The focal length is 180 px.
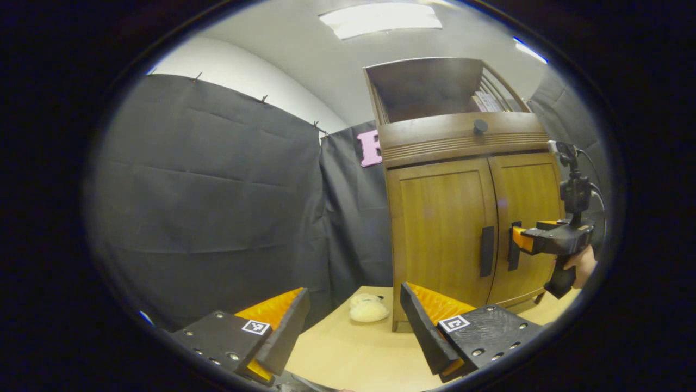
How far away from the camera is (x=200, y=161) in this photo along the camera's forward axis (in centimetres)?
44.5

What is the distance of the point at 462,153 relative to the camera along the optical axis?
0.957 feet

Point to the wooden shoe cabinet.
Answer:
(440, 218)

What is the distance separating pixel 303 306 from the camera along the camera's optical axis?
10.4cm

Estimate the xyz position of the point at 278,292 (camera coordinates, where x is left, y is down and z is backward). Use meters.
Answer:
(0.310, 0.477, -0.630)

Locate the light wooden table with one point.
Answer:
(348, 353)

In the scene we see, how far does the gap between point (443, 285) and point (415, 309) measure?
292 mm

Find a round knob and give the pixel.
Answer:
[480,126]

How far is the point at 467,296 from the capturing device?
0.853ft

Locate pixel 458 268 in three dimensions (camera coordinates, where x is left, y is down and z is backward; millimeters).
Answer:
(-230, 165, -281)

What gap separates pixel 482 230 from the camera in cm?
26.7

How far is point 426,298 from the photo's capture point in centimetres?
9.2

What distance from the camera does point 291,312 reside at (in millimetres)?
84

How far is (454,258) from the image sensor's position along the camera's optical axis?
28.8 centimetres
